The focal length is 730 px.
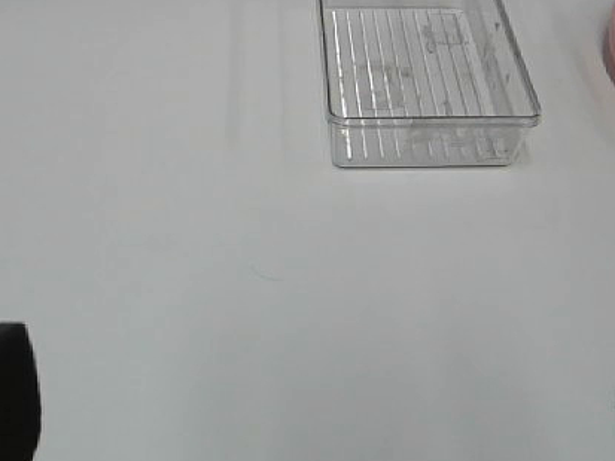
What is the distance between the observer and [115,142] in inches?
18.77

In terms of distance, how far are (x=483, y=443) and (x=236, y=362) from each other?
0.129m

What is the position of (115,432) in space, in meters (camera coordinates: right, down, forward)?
(-0.091, 0.095, 0.363)

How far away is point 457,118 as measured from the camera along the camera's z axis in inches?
17.18

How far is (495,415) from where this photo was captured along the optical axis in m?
0.373

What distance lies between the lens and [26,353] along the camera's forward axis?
0.121 meters

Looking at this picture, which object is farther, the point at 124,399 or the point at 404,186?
the point at 404,186

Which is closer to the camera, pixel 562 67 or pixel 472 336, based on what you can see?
pixel 472 336

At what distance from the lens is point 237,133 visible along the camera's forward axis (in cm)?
48.6

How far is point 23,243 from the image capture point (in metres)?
0.427

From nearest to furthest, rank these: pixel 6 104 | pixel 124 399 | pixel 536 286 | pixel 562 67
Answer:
pixel 124 399, pixel 536 286, pixel 6 104, pixel 562 67

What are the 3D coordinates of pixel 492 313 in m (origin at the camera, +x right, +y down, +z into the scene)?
(0.102, 0.045, 0.408)

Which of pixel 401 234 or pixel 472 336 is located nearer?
pixel 472 336

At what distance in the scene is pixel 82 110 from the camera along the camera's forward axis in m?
0.493

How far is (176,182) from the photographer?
0.459 metres

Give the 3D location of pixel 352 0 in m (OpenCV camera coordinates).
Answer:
(0.035, -0.183, 0.573)

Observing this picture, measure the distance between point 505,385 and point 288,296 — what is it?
0.124 m

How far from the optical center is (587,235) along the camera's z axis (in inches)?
17.46

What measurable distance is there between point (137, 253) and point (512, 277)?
0.707ft

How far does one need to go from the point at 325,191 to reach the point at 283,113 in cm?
7.4

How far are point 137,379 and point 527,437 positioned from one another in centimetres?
19.5

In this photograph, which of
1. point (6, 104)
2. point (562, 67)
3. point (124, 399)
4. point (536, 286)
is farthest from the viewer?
point (562, 67)

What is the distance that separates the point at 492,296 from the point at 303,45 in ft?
0.798
